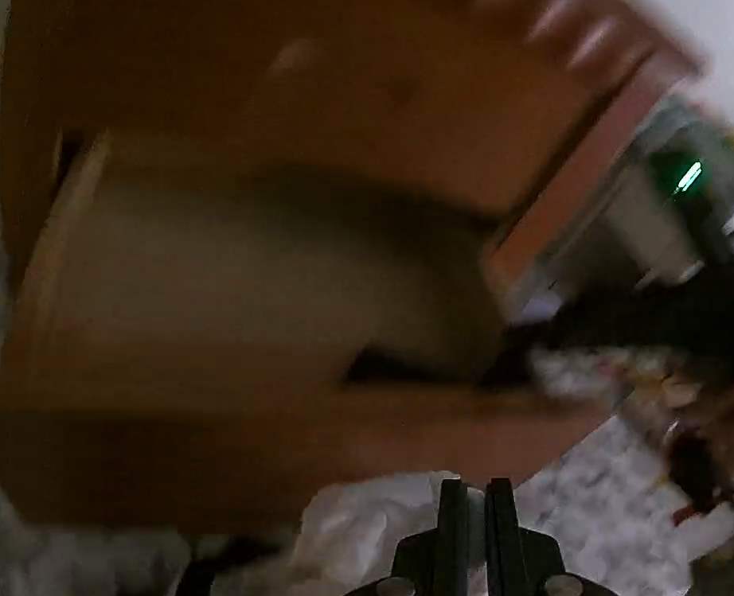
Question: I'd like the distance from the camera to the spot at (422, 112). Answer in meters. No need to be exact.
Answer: Approximately 0.33 meters.

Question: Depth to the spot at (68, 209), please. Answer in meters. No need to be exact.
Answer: The camera is 0.30 meters from the spot at (68, 209).

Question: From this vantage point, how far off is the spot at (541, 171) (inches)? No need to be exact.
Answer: It's about 15 inches away.

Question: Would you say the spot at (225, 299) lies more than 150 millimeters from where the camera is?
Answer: Yep

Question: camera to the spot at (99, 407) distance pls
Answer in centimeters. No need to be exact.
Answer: 17 centimeters from the camera.

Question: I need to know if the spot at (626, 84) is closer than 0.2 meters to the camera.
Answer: Nope

